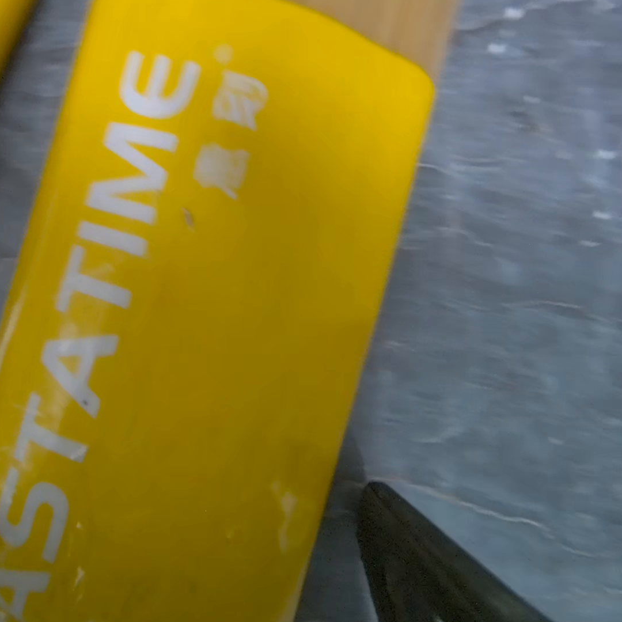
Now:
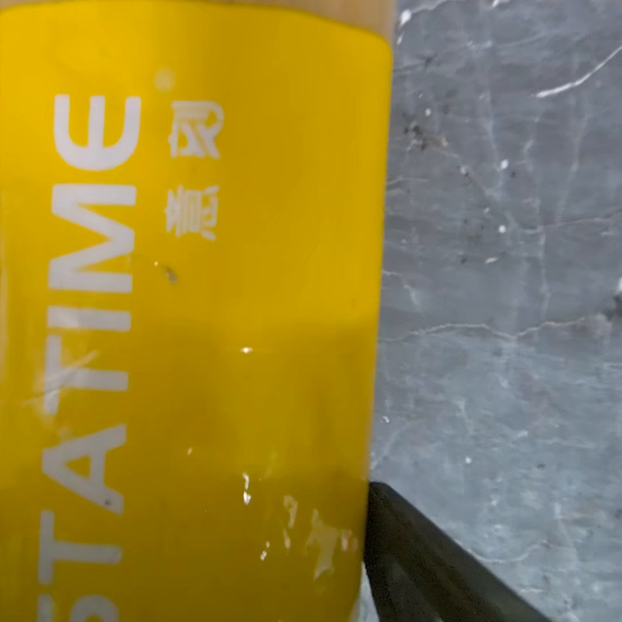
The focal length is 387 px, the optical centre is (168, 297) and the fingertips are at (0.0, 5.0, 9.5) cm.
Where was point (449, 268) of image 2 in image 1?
[545, 246]
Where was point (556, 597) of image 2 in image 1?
out of view
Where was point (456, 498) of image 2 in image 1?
[541, 479]
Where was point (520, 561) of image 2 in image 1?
[609, 559]
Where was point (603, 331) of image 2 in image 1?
out of view
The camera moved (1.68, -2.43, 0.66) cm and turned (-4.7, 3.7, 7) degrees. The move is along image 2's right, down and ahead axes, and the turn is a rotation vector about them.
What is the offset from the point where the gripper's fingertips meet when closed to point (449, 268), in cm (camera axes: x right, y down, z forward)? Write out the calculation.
In image 1: (545, 246)
Lens distortion: small
Corrected for the turn = (545, 246) rotated by (4.7, -3.7, -7) degrees = (495, 175)
Parallax in y = 175 - 268 = -93 px
Pixels from centre = 175 - 297 = -122 px
Depth = (focal length × move down - pixels from centre × move ahead) / parallax = (387 × (-2.43) - (-122) × 0.66) / (-93) = (-940.41 - (-80.52)) / (-93) = -859.89 / (-93) = 9.2 cm
Right of the camera = (x - centre x) × depth / focal length = (449 - 168) × 9.2 / 387 = 6.7 cm
Down from the camera = (y - centre y) × depth / focal length = (268 - 297) × 9.2 / 387 = -0.7 cm
From the fingertips = (right, down, depth) - fingertips = (6.7, -0.7, 9.2) - (0.0, 5.0, 9.5) = (6.7, -5.7, -0.3) cm
Would closing now pinch that exact spot? no
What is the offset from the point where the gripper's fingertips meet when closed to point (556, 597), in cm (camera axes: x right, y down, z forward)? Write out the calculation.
In image 1: out of view, so can't triangulate
Estimated depth ≈ 9.7 cm
Right of the camera ≈ 9.7 cm
Down from the camera ≈ 7.1 cm
From the fingertips = (right, down, depth) - fingertips = (9.7, 7.1, 9.7) - (0.0, 5.0, 9.5) = (9.7, 2.1, 0.2) cm
Would closing now pinch that exact spot? no
